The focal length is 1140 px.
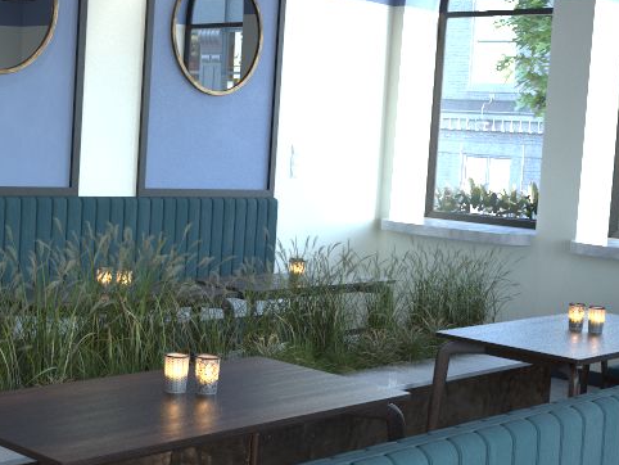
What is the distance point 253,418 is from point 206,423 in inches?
6.5

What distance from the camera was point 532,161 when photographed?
892 cm

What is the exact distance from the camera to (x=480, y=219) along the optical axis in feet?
30.2

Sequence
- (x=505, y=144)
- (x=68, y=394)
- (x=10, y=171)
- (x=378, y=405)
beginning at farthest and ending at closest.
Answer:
(x=505, y=144), (x=10, y=171), (x=378, y=405), (x=68, y=394)

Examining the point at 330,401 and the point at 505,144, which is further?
the point at 505,144

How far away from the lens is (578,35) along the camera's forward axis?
811cm

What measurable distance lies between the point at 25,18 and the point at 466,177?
4131mm

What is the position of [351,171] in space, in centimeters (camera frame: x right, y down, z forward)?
(32, -48, 893)

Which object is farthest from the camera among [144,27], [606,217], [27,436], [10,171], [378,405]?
[606,217]

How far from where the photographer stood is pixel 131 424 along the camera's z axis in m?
3.15

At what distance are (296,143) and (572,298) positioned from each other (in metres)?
2.25

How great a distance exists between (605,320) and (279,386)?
265 cm

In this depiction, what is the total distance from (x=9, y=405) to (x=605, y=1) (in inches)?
238

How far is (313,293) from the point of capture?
5.55 metres

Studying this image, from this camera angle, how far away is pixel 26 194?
6.59m

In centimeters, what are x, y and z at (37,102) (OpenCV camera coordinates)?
(-160, -77, 662)

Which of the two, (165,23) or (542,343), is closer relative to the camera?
(542,343)

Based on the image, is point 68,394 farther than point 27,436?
Yes

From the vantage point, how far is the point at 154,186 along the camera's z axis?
291 inches

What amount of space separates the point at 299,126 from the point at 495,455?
19.7ft

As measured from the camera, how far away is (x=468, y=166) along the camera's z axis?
9296mm

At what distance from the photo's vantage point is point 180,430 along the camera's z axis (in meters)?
3.12

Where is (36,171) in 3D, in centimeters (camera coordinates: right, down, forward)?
(-162, -36, 666)
